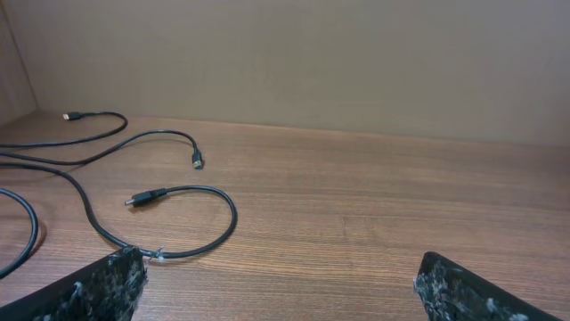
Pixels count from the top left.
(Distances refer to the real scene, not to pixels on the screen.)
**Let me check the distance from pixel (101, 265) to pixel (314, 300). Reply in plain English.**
The distance separating pixel (101, 265) and pixel (314, 300) is roughly 9.3 inches.

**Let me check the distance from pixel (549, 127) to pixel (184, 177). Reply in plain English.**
The distance separating pixel (549, 127) and pixel (184, 177) is roughly 29.2 inches.

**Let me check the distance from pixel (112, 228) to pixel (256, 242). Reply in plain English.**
The distance separating pixel (112, 228) and pixel (256, 242) is roughly 6.7 inches.

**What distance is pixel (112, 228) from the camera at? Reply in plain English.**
Pixel (112, 228) lies at roughly 13.2 inches from the camera.

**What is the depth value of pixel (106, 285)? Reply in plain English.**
Along the camera's viewing axis, pixel (106, 285) is 3.0 inches out.

